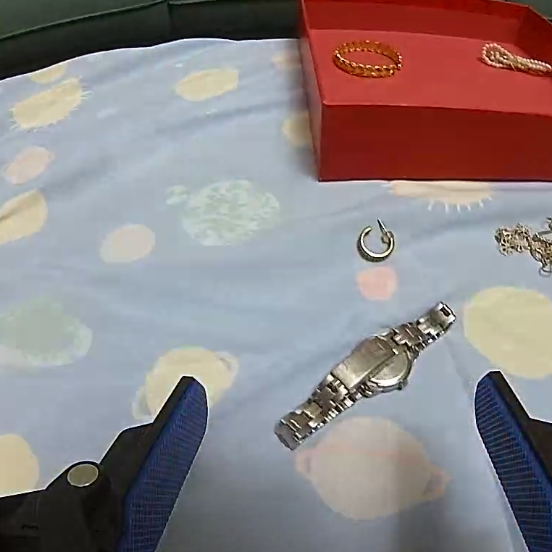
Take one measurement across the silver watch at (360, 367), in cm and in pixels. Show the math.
Physical size ~ 2.0 cm
Opposite edges: (351, 350), (376, 395)
Apparent size = sqrt((376 - 351)**2 + (395 - 350)**2) = 51 px
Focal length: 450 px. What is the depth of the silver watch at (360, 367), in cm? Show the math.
Depth = focal length * physical size / apparent size = 450 * 2.0 / 51 = 17.6 cm
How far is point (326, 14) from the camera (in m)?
0.378
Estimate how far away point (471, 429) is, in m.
0.159
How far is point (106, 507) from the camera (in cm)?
6.6
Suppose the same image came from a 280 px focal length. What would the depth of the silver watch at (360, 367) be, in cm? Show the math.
Depth = focal length * physical size / apparent size = 280 * 2.0 / 51 = 11.0 cm
